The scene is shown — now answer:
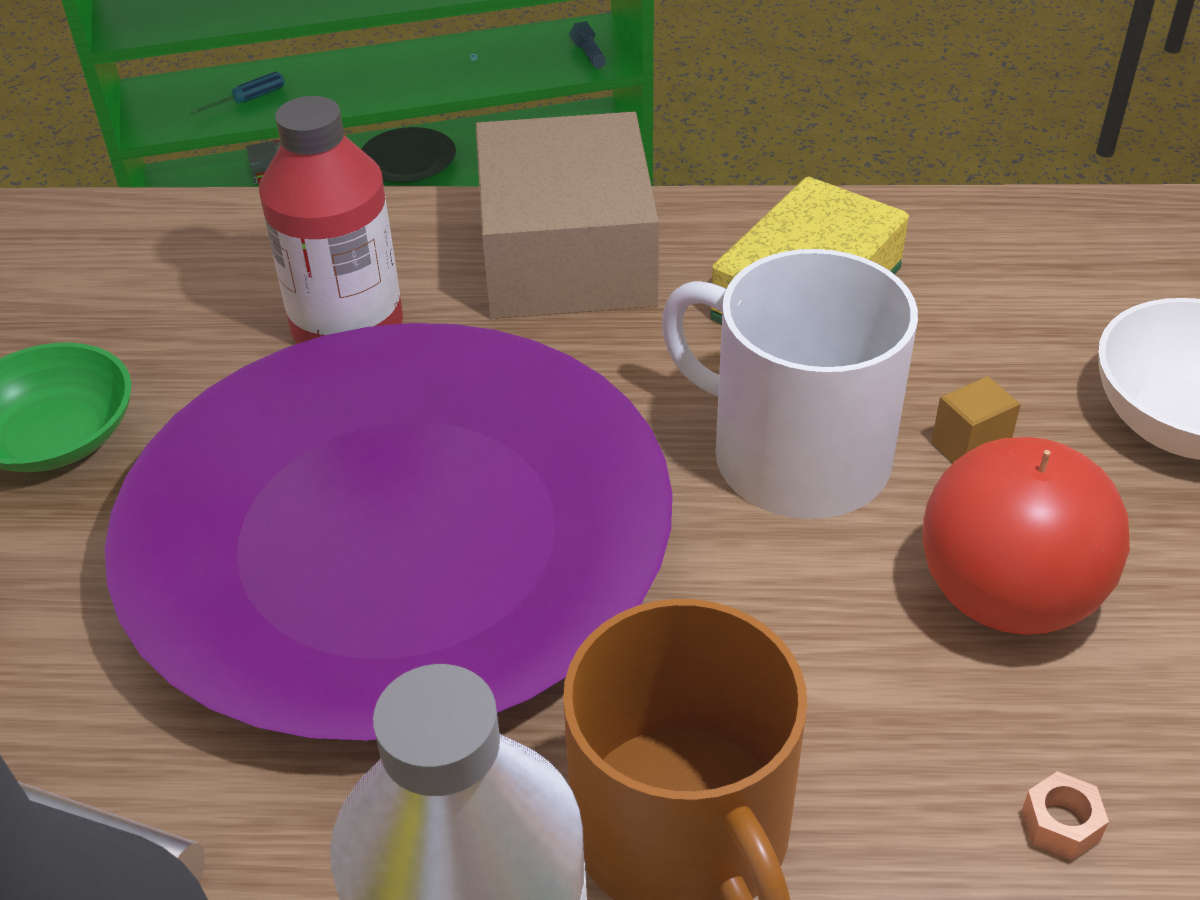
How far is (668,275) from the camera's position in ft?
2.57

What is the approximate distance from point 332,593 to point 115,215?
33.3 centimetres

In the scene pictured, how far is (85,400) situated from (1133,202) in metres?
0.58

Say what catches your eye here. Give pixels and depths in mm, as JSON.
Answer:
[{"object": "mug", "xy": [799, 411], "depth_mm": 608}, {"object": "bottle", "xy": [328, 225], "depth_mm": 682}]

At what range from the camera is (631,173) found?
0.75 meters

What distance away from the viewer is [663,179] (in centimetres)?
231.4

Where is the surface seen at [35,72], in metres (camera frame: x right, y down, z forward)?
(-1.018, -0.681, 2.597)

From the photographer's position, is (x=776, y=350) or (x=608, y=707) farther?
(x=776, y=350)

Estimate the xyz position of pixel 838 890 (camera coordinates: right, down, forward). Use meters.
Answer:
(0.087, 0.160, 0.523)

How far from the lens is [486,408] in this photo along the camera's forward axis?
698 millimetres

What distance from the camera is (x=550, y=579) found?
24.54 inches

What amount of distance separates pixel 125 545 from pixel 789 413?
0.956ft

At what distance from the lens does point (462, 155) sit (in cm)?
209.8

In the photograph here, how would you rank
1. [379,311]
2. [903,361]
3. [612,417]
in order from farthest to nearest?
[379,311]
[612,417]
[903,361]

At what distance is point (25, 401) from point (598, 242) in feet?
0.97

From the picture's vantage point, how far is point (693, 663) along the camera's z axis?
539mm

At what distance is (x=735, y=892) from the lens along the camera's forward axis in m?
0.50

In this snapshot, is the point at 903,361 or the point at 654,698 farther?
the point at 903,361
